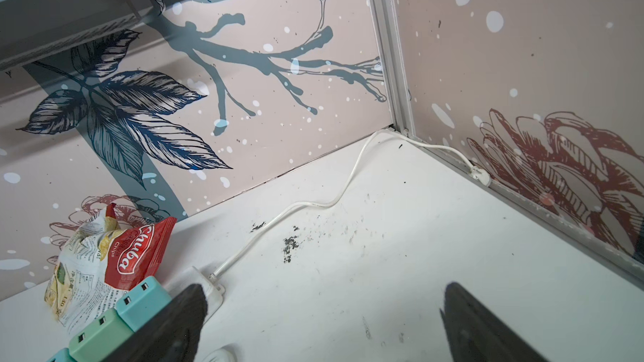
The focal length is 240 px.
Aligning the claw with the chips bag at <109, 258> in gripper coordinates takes 317 mm left and 200 mm down.
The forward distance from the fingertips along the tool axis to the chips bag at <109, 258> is 198 mm.
